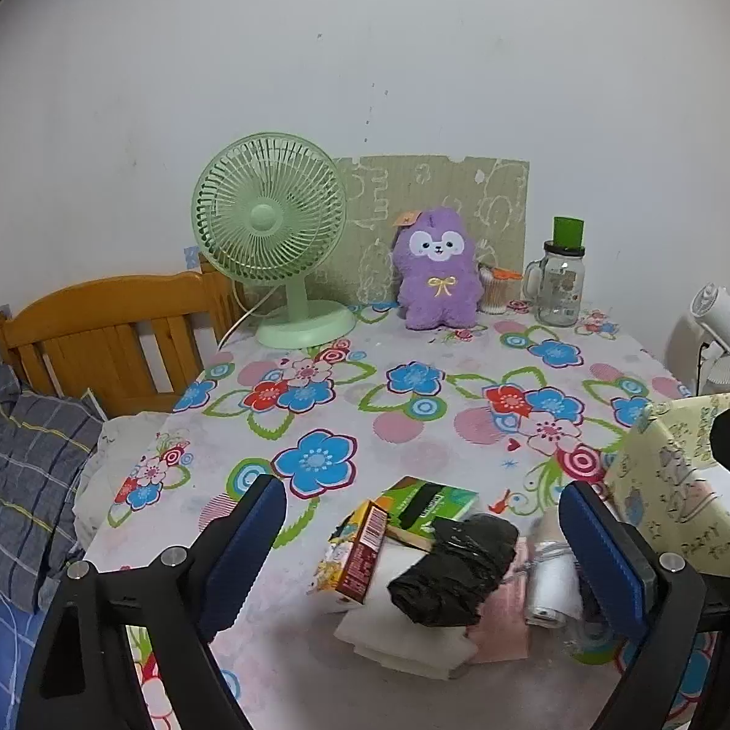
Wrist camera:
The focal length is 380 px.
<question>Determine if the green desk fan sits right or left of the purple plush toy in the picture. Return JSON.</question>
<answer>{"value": "left"}</answer>
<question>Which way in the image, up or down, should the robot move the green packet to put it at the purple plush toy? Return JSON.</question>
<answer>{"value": "up"}</answer>
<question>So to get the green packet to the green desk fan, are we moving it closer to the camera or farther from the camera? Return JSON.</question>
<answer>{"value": "farther"}</answer>
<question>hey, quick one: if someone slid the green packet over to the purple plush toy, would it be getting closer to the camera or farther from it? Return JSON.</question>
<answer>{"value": "farther"}</answer>
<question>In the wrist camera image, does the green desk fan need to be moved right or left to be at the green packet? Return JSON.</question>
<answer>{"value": "right"}</answer>
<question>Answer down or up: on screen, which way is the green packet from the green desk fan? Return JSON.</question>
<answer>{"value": "down"}</answer>
